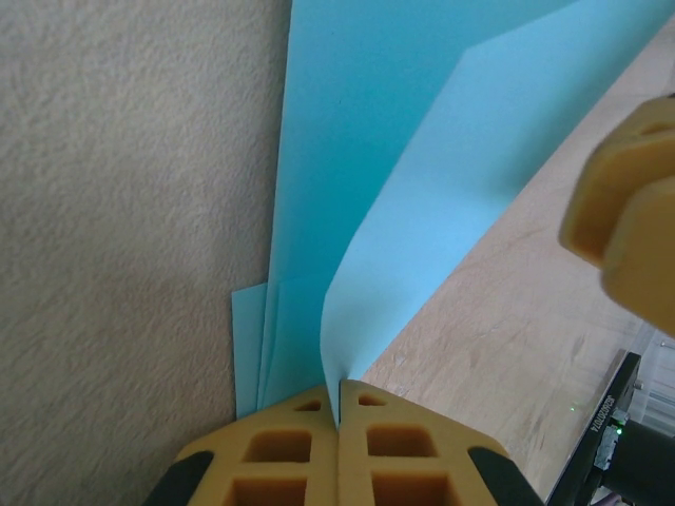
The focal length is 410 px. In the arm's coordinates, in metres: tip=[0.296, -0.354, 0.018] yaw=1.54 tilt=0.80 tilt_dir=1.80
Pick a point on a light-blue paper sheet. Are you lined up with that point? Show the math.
Light-blue paper sheet: pixel (427, 108)
Spot straight below the gripper: (330, 396)
Gap right in the image ≈ 0.027 m
Gap up in the image ≈ 0.065 m
Image right, in the arm's axes = (cos(yaw), sin(yaw)) = (cos(1.54), sin(1.54)) = (0.031, 1.000)
Image up, in the arm's axes = (-sin(yaw), cos(yaw)) = (-1.000, 0.031)
Move = gap right × image right + gap up × image up = 0.027 × (0.031, 1.000) + 0.065 × (-1.000, 0.031) = (-0.064, 0.029) m
New position = tip + move = (0.296, -0.354) + (-0.064, 0.029) = (0.232, -0.325) m
Length of the move = √((-0.064)² + 0.029²) = 0.070 m
Lined up (within 0.02 m)? 0.070 ≥ 0.02, so no
